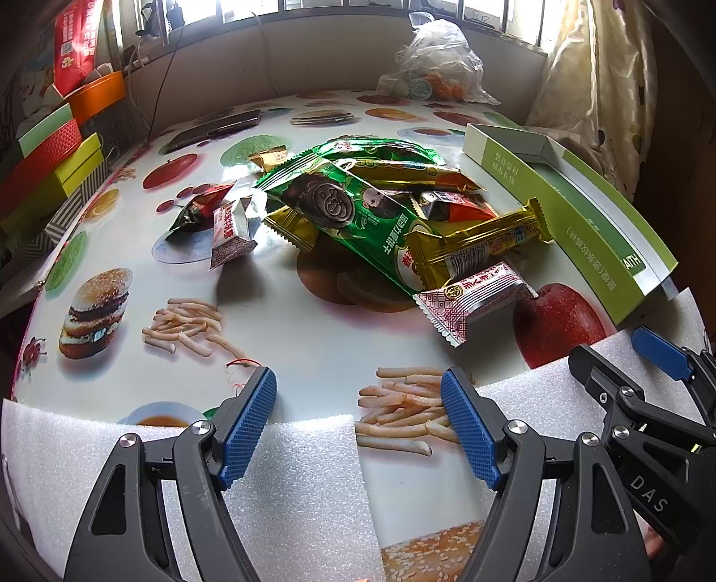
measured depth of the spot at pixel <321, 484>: 9.0 cm
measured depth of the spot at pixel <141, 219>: 20.3 cm
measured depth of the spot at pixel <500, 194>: 21.1 cm
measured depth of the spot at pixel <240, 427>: 7.6 cm
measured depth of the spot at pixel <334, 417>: 11.1 cm
